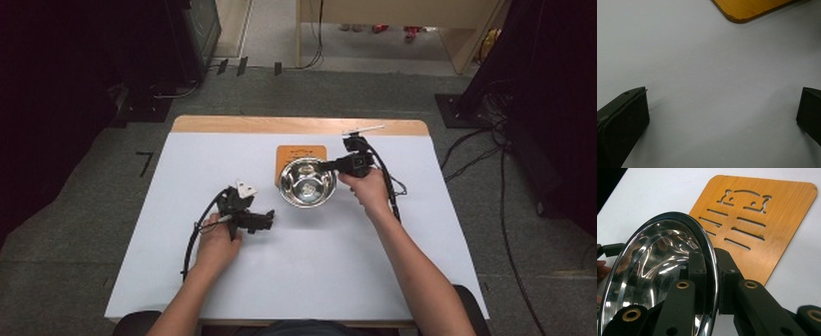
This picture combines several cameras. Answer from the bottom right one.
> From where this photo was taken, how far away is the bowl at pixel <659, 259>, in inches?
The depth is 6.7 in.
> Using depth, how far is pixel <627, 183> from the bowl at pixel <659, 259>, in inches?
Best guess: 13.2 in.
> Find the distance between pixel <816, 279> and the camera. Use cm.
Approximately 13.5 cm.
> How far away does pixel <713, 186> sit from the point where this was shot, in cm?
I'd estimate 22.6 cm.
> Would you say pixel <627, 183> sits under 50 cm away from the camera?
Yes
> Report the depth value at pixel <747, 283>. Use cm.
Close to 7.5 cm.
